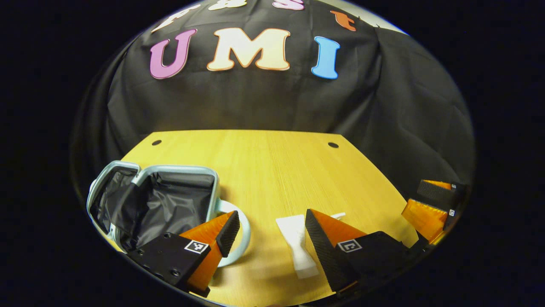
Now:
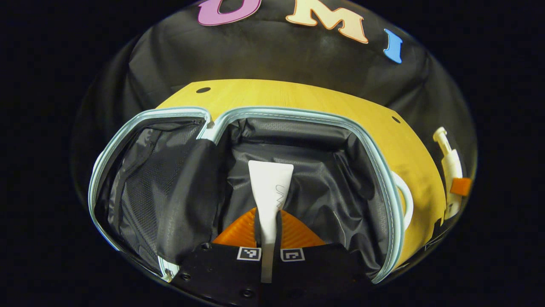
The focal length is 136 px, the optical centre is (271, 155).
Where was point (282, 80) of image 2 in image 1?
[216, 127]
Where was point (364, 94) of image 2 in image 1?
[299, 125]
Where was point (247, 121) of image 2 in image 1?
[158, 173]
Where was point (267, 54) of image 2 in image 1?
[200, 106]
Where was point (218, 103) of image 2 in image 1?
[162, 155]
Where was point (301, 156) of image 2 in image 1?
[186, 194]
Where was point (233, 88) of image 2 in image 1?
[175, 140]
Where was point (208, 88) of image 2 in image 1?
[160, 141]
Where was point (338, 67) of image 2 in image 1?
[263, 105]
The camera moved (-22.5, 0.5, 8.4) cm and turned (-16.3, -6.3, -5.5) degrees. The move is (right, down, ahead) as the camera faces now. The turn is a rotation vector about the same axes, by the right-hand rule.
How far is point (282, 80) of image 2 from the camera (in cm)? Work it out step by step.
In image 1: (216, 127)
Lens distortion: too large to triangulate
Estimated depth: about 48.1 cm
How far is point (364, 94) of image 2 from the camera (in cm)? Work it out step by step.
In image 1: (299, 125)
Lens distortion: too large to triangulate
Estimated depth: about 49.2 cm
